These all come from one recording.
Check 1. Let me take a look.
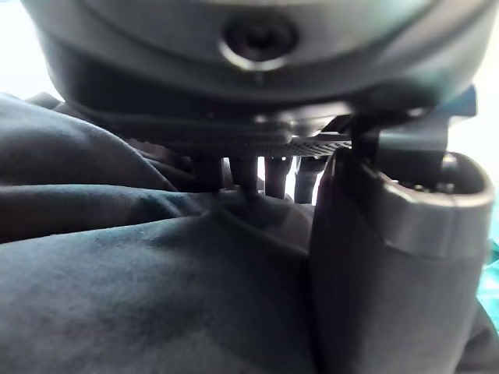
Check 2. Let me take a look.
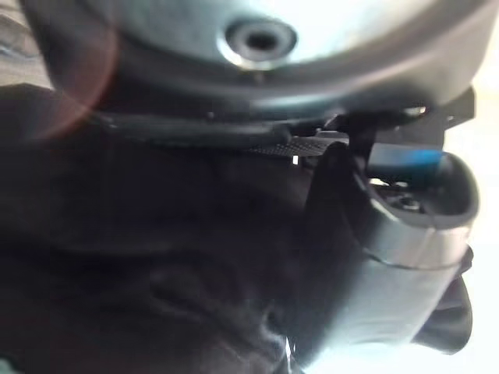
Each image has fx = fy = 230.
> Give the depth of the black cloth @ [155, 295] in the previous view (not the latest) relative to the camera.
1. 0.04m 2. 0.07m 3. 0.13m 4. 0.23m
2
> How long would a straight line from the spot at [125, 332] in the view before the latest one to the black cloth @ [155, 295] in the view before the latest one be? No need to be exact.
0.01m
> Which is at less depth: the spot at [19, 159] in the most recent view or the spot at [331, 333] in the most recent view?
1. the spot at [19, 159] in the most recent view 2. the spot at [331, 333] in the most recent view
2
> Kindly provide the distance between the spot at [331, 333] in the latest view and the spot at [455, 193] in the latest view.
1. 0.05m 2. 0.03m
1
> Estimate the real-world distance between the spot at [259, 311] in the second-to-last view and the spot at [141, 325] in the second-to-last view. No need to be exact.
0.03m
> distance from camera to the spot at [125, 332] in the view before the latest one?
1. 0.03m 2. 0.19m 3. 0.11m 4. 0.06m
4
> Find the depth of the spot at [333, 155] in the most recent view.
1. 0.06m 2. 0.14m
1
